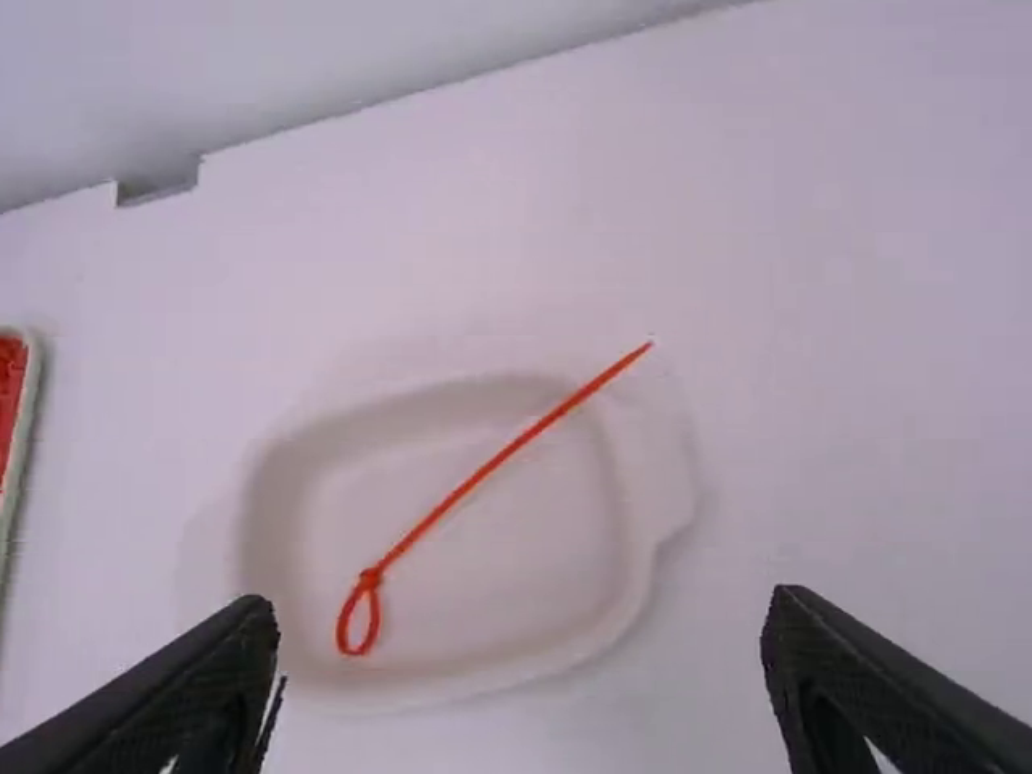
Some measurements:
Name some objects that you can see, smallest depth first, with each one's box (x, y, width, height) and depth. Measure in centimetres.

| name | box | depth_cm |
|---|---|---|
| white plastic tray | [182, 334, 513, 377] | 30.1 |
| red and white container | [0, 327, 40, 260] | 39.7 |

